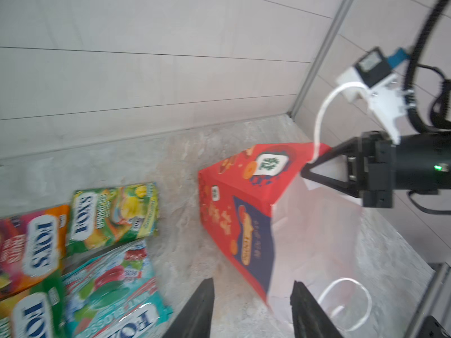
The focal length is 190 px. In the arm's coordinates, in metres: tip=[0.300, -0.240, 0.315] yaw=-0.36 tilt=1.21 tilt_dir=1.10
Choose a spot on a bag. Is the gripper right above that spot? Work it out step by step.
Bag: at (262, 228)
Going straight down, the gripper lands at: (201, 335)
Gap right in the picture ≈ 0.030 m
Gap up in the picture ≈ 0.070 m
Picture right, in the arm's axes = (cos(yaw), sin(yaw)) = (cos(-0.36), sin(-0.36)) = (0.936, -0.352)
Picture up, in the arm's axes = (-sin(yaw), cos(yaw)) = (0.352, 0.936)
Move = gap right * picture right + gap up * picture up = 0.030 * (0.936, -0.352) + 0.070 * (0.352, 0.936) = (0.053, 0.055) m
Goal = tip + move = (0.300, -0.240) + (0.053, 0.055) = (0.353, -0.185) m
Distance to move = sqrt(0.053^2 + 0.055^2) = 0.076 m
Lined up (within 0.02 m)? 0.076 >= 0.02, so no
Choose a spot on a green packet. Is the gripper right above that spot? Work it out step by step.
Green packet: at (113, 214)
Going straight down, the gripper lands at: (201, 335)
Gap right in the picture ≈ -0.191 m
Gap up in the picture ≈ 0.159 m
Picture right, in the arm's axes = (cos(yaw), sin(yaw)) = (cos(-0.36), sin(-0.36)) = (0.936, -0.352)
Picture up, in the arm's axes = (-sin(yaw), cos(yaw)) = (0.352, 0.936)
Move = gap right * picture right + gap up * picture up = -0.191 * (0.936, -0.352) + 0.159 * (0.352, 0.936) = (-0.123, 0.216) m
Goal = tip + move = (0.300, -0.240) + (-0.123, 0.216) = (0.177, -0.024) m
Distance to move = sqrt((-0.123)^2 + 0.216^2) = 0.249 m
Lined up (within 0.02 m)? 0.249 >= 0.02, so no
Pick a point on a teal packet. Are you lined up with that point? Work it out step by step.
Teal packet: at (115, 305)
Going straight down, the gripper lands at: (201, 335)
Gap right in the picture ≈ -0.132 m
Gap up in the picture ≈ 0.027 m
Picture right, in the arm's axes = (cos(yaw), sin(yaw)) = (cos(-0.36), sin(-0.36)) = (0.936, -0.352)
Picture up, in the arm's axes = (-sin(yaw), cos(yaw)) = (0.352, 0.936)
Move = gap right * picture right + gap up * picture up = -0.132 * (0.936, -0.352) + 0.027 * (0.352, 0.936) = (-0.114, 0.072) m
Goal = tip + move = (0.300, -0.240) + (-0.114, 0.072) = (0.186, -0.168) m
Distance to move = sqrt((-0.114)^2 + 0.072^2) = 0.135 m
Lined up (within 0.02 m)? 0.135 >= 0.02, so no
